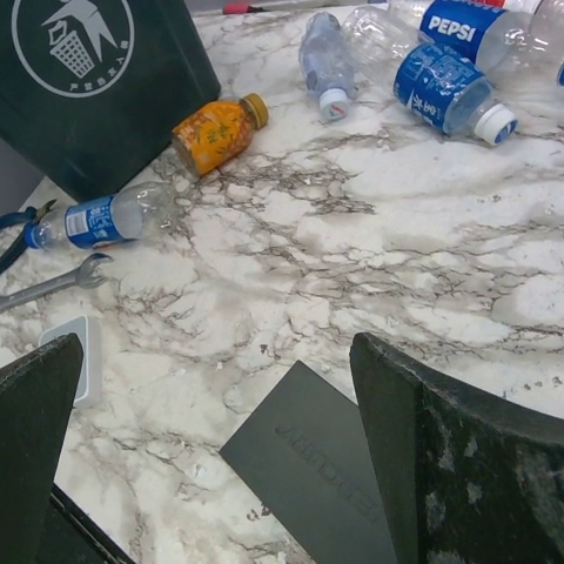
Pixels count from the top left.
1. Can you tell me whether the white cap at pixel (495, 126) is within 900 mm of the gripper's fingertips in a straight line?
Yes.
2. Left or right: which way does the white cap at pixel (495, 126) travel to reach the small orange bottle in this shot?
Left.
